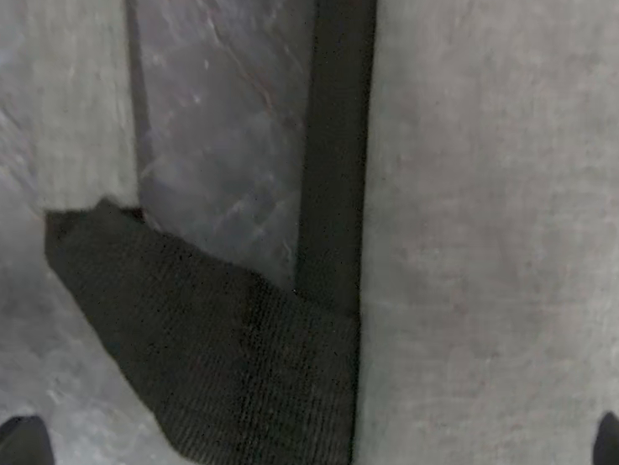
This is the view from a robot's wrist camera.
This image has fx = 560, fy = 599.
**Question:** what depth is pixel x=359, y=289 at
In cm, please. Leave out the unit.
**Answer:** 11.4

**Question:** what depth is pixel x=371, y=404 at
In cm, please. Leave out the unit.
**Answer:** 11.8

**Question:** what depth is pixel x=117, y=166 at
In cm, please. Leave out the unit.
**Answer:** 11.6

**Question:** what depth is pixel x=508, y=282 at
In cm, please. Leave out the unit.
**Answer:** 12.3

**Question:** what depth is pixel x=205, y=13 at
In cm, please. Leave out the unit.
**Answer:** 11.7

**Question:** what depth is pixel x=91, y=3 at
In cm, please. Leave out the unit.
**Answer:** 10.8

